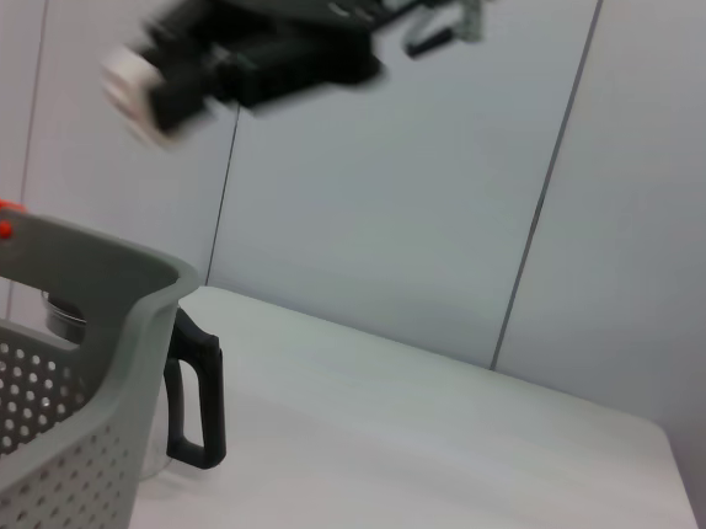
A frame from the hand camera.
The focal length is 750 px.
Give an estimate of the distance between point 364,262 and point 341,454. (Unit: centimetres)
approx. 34.5 centimetres
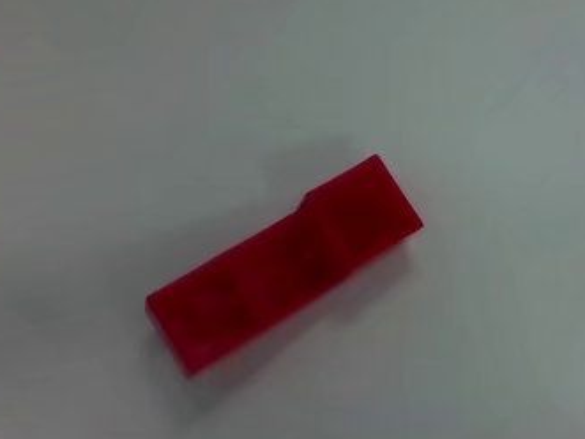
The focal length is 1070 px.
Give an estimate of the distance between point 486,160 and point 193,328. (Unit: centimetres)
approx. 6.2 centimetres
